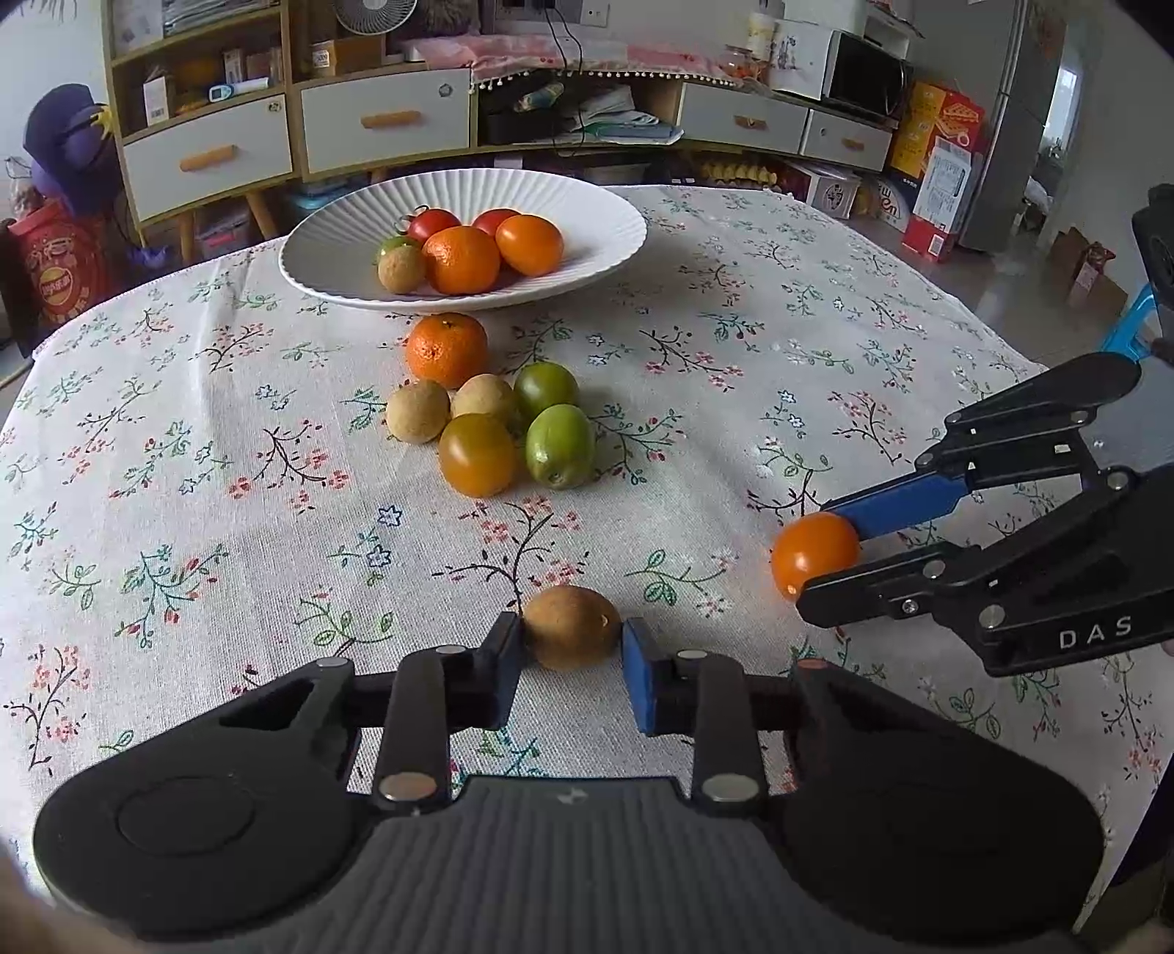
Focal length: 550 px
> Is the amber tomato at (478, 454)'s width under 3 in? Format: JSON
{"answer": true}
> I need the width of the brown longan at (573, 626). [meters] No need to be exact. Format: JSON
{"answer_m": 0.03}
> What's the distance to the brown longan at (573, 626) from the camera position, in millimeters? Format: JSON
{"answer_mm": 149}
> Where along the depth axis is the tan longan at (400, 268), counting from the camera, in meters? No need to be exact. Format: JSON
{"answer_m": 0.25}
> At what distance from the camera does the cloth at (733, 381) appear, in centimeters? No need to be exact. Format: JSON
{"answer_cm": 26}
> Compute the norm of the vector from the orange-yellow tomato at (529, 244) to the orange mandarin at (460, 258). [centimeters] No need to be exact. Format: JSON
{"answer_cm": 4}
